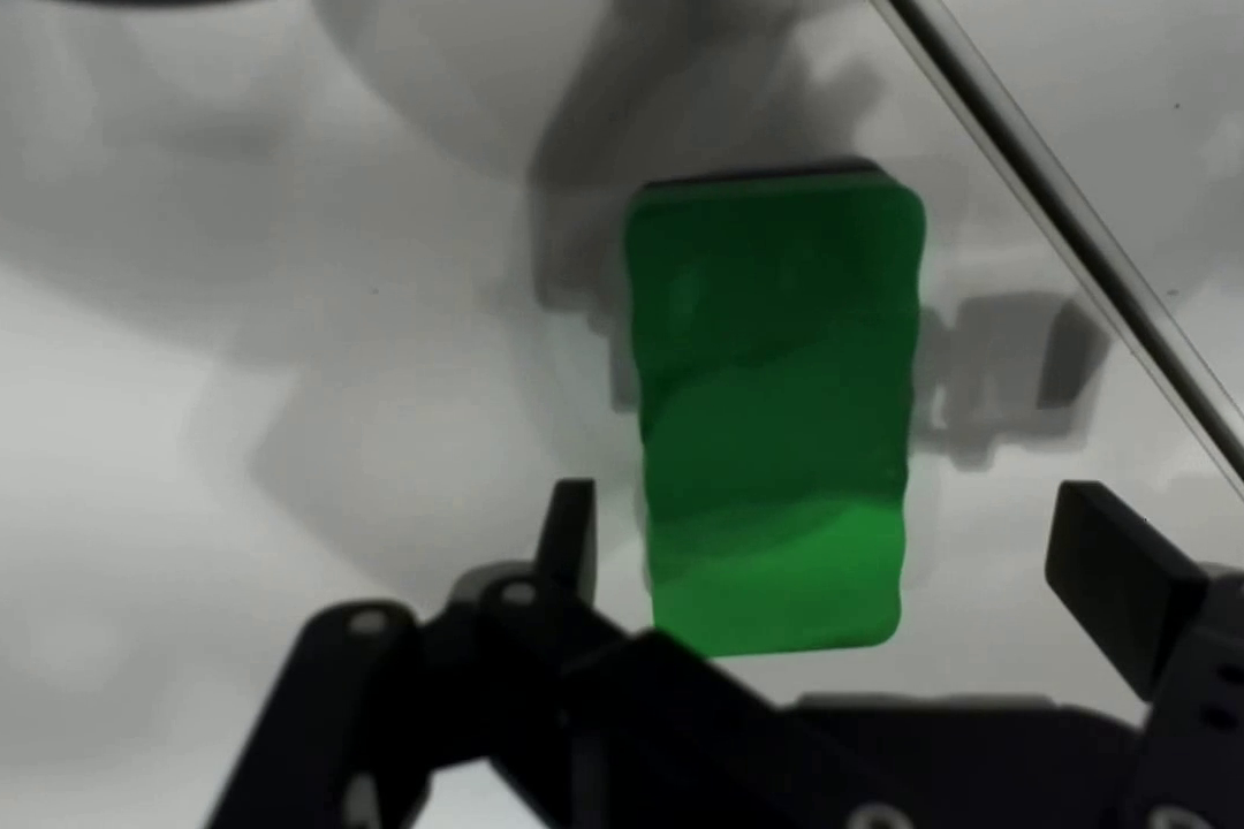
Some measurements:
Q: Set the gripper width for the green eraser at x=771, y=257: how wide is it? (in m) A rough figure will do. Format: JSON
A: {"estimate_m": 0.05}
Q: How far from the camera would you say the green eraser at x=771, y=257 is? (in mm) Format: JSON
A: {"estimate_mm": 147}
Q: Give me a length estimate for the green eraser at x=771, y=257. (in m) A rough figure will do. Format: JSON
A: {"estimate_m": 0.10}
